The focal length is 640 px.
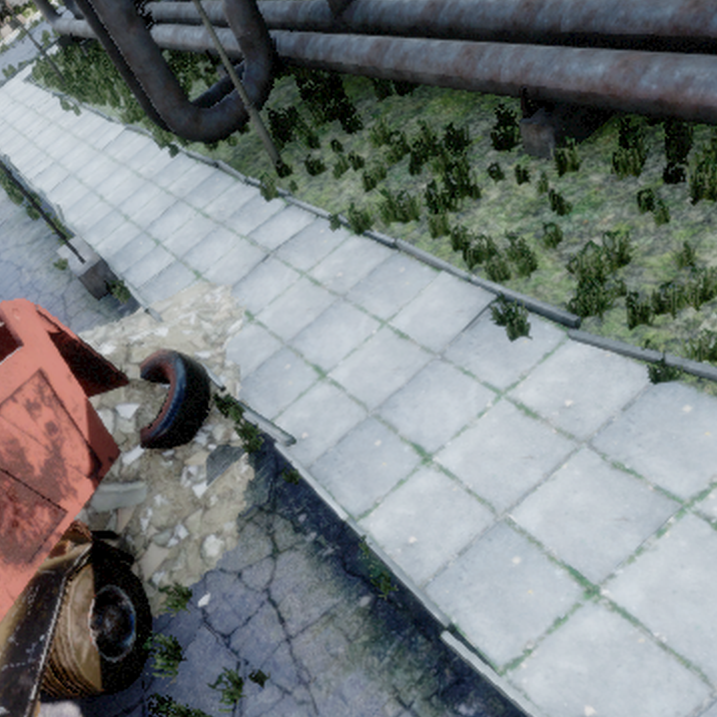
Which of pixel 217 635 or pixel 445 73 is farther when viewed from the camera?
pixel 445 73

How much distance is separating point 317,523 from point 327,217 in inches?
212

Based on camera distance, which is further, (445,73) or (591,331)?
(445,73)

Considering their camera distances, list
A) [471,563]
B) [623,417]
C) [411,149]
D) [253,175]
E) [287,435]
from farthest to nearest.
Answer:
[253,175] → [411,149] → [287,435] → [623,417] → [471,563]

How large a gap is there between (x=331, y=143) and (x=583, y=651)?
9306 millimetres

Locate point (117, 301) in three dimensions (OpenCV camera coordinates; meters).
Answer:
(-4.47, -1.02, 11.48)

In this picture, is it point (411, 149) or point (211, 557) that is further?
point (411, 149)

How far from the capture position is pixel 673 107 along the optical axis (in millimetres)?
7317

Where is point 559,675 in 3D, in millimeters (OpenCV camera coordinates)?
(1486, 2398, 4804)

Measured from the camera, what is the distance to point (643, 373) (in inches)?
253

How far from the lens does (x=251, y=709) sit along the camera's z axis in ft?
17.5

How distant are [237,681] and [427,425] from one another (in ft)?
10.5

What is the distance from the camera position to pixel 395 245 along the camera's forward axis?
9174 mm

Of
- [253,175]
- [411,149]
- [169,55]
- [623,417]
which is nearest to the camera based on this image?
[623,417]

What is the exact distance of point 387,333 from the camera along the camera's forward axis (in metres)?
8.13

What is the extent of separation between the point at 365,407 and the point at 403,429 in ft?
2.03

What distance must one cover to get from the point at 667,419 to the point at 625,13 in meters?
5.14

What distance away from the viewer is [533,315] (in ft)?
24.4

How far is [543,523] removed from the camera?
5691 mm

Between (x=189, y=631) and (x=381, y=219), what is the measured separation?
614 centimetres

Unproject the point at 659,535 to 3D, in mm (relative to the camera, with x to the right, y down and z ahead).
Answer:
(2339, 1437, 5314)

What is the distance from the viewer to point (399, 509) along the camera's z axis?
629 cm

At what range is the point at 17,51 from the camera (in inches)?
1387
